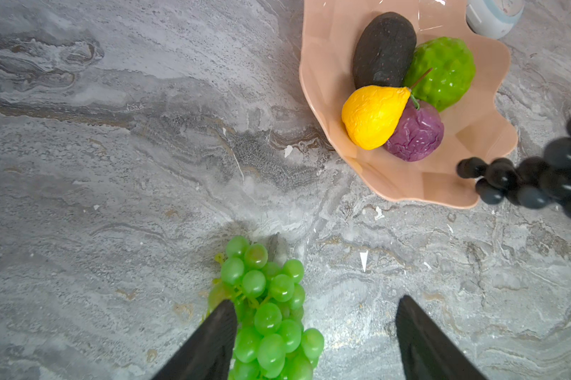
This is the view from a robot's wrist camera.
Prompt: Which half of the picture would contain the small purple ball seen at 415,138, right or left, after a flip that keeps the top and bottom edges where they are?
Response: Left.

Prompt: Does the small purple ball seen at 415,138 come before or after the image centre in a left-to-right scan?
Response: After.

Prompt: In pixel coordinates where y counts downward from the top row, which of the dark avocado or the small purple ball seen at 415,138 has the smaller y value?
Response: The dark avocado.

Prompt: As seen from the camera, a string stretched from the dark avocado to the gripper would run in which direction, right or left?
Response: Left.

